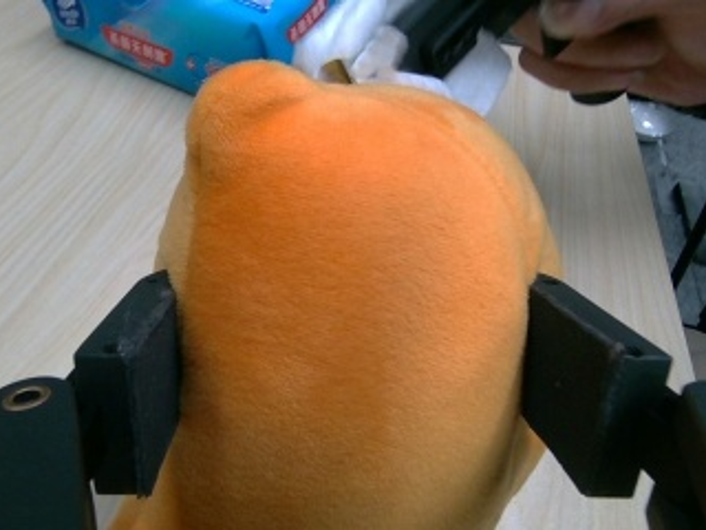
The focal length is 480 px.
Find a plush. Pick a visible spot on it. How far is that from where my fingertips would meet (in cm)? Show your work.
Where the fingertips would meet: pixel (343, 297), depth ≈ 11.4 cm
Plush: pixel (358, 246), depth ≈ 7.3 cm
Forward = object depth - fingertip depth = 7.3 - 11.4 = -4.1 cm
Right of the fingertips ≈ -0.1 cm
Down from the fingertips ≈ -1.0 cm
Total distance = sqrt(forward^2 + right^2 + down^2) = sqrt((-4.1)^2 + (-0.1)^2 + (-1.0)^2) = 4.2 cm
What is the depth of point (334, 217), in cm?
7.4
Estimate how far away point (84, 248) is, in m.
0.233
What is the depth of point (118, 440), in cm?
6.6
